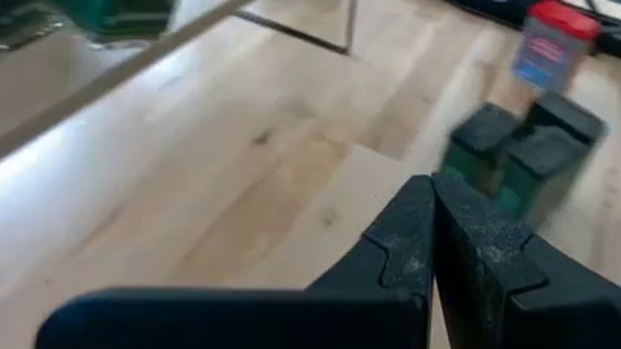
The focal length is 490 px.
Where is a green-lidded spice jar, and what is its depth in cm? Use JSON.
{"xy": [483, 135], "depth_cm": 34.4}
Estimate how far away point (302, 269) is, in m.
0.338
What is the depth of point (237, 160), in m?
0.407
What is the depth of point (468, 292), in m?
0.074
